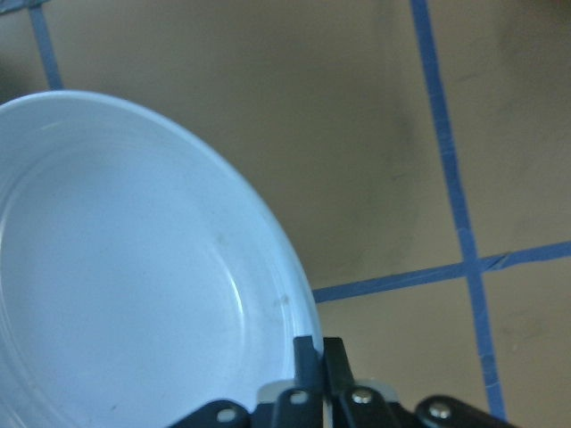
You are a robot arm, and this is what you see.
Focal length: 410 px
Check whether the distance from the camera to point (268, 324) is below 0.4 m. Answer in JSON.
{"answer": true}
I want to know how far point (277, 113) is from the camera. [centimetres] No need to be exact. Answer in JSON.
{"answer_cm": 27}
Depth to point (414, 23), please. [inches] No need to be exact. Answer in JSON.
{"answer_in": 10}
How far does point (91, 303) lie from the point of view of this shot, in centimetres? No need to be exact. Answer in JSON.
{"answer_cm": 19}
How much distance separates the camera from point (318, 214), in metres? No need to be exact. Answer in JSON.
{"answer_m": 0.27}
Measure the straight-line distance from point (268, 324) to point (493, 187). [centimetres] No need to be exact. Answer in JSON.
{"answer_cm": 18}
